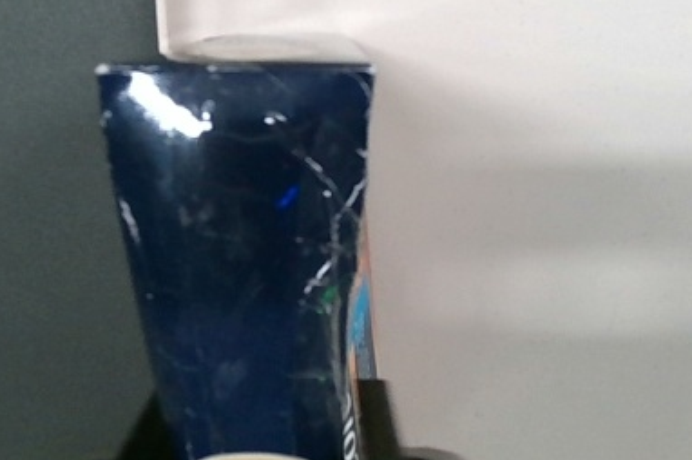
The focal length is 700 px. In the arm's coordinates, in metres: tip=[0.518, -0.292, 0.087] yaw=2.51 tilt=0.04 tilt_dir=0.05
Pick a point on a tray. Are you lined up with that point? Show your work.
Tray: at (631, 201)
Going straight down, the gripper lands at: (265, 404)
Gap right in the picture: about 0.114 m
Gap up in the picture: about 0.030 m
Picture right, in the arm's axes = (cos(yaw), sin(yaw)) = (cos(2.51), sin(2.51)) = (-0.807, 0.590)
Picture up, in the arm's axes = (-sin(yaw), cos(yaw)) = (-0.590, -0.807)
Move = gap right * picture right + gap up * picture up = 0.114 * (-0.807, 0.590) + 0.030 * (-0.590, -0.807) = (-0.110, 0.043) m
Goal = tip + move = (0.518, -0.292) + (-0.110, 0.043) = (0.408, -0.249) m
Length of the move = sqrt((-0.110)^2 + 0.043^2) = 0.118 m
Lined up (within 0.02 m)? 0.118 >= 0.02, so no
